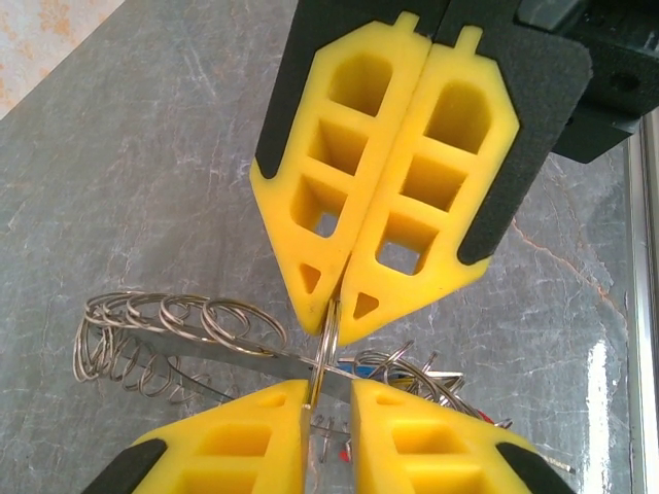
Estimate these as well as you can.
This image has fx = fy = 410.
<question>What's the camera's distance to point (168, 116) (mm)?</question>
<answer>467 mm</answer>
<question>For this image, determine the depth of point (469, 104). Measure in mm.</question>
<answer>76 mm</answer>
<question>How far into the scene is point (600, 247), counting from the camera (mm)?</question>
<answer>298 mm</answer>
